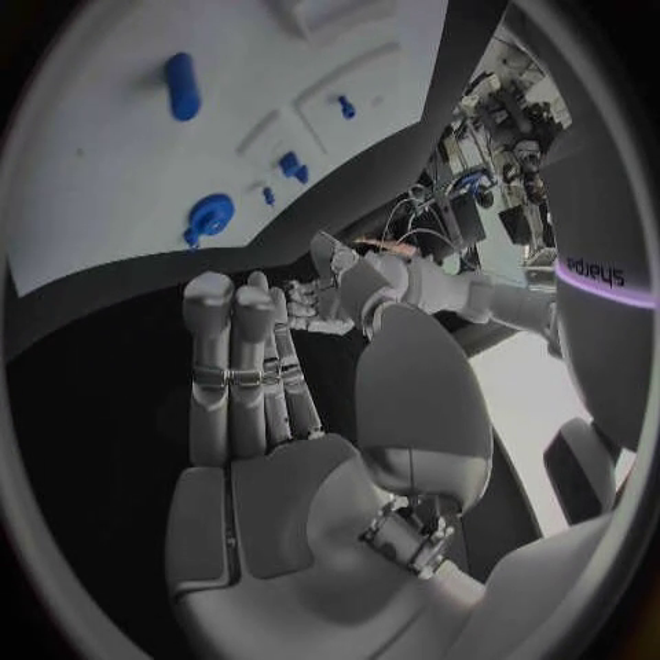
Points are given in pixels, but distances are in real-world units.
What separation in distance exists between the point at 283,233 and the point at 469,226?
1.422 metres

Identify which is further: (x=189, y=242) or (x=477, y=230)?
(x=477, y=230)

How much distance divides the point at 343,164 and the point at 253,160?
167 mm

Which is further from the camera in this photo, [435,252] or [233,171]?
[435,252]

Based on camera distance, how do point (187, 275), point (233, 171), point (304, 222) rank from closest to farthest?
1. point (233, 171)
2. point (187, 275)
3. point (304, 222)

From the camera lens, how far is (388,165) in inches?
13.08

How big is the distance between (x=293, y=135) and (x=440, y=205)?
1.253m

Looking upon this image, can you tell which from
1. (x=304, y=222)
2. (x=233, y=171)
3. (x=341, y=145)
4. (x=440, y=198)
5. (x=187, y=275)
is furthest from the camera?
(x=440, y=198)

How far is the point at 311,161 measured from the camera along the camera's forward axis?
21.6 centimetres

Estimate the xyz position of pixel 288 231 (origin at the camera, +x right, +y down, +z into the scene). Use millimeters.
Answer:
(-95, -195, 438)

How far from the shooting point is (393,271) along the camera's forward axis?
0.344 m

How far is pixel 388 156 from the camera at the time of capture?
291 mm

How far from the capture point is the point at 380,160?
297 mm

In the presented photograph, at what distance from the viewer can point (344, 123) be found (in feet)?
0.546

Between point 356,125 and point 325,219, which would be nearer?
point 356,125

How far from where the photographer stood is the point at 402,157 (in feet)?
1.032

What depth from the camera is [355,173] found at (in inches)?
12.44

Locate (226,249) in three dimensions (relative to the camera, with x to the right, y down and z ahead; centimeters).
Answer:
(-20.1, -12.6, 32.6)

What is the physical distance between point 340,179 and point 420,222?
3.666ft

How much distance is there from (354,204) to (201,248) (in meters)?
0.412

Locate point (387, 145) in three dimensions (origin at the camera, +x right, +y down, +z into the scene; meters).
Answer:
(0.108, -0.257, 0.252)

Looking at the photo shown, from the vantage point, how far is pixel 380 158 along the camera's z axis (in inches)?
11.44

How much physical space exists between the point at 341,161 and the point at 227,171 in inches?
7.21
